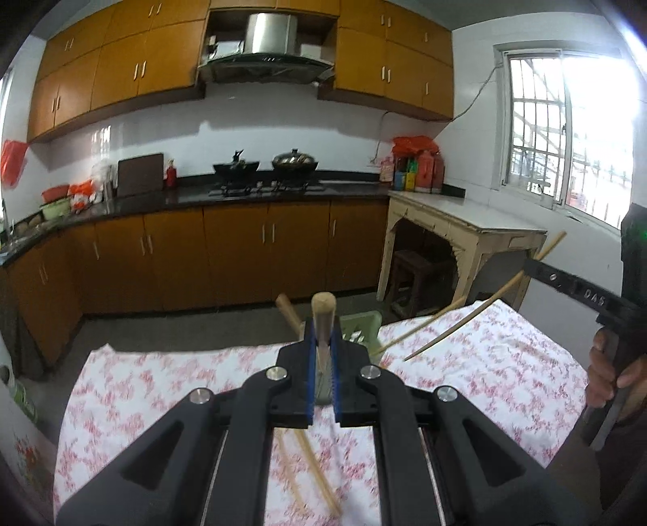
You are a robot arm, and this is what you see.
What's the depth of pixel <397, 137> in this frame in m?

1.99

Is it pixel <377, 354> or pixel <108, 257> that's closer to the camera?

pixel <377, 354>

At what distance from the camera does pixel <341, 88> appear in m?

1.36

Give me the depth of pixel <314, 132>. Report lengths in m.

1.78

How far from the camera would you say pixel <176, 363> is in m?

0.41

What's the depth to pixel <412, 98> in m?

1.52

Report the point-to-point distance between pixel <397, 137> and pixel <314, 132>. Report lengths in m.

0.79

